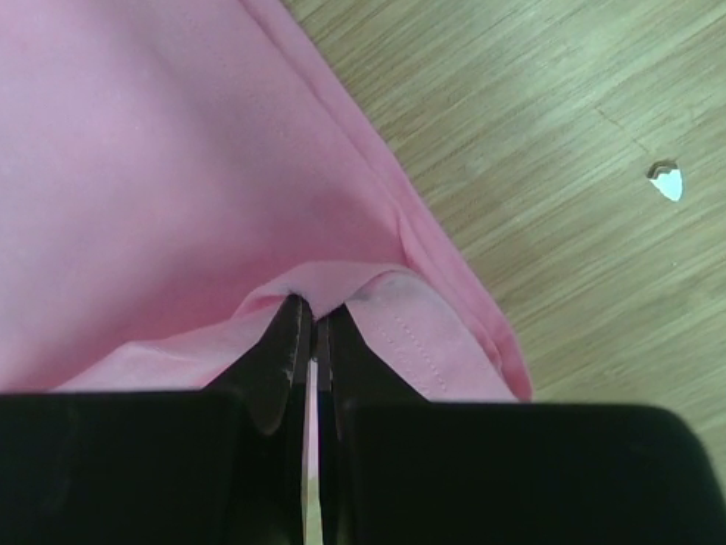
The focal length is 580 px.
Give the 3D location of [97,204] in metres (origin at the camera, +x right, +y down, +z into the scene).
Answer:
(-0.089, -0.023, 0.187)

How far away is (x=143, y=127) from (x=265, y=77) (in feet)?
0.140

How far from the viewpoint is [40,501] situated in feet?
0.101

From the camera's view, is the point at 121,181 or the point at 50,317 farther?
the point at 50,317

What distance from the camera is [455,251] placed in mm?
190

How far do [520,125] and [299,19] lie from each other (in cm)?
7.2

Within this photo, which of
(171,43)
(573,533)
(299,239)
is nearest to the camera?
(573,533)

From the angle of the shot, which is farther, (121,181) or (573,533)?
(121,181)

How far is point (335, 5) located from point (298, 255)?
0.078m

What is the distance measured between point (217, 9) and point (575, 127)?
0.111 metres

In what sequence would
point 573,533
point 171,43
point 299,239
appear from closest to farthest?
point 573,533, point 171,43, point 299,239

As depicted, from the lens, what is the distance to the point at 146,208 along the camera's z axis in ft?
0.613

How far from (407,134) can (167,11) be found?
80 millimetres

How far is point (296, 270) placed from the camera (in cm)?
18.7

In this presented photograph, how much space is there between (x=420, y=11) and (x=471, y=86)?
0.086 ft

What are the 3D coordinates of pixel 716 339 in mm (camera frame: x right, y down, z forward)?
(118, 22, 201)

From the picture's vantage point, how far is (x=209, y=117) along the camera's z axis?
173mm

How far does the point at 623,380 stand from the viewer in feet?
0.687

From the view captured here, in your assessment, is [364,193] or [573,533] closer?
[573,533]

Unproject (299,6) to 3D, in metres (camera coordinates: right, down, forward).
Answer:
(-0.018, -0.076, 0.161)

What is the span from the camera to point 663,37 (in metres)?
0.162

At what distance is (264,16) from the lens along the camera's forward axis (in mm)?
161

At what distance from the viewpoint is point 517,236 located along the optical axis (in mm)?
188
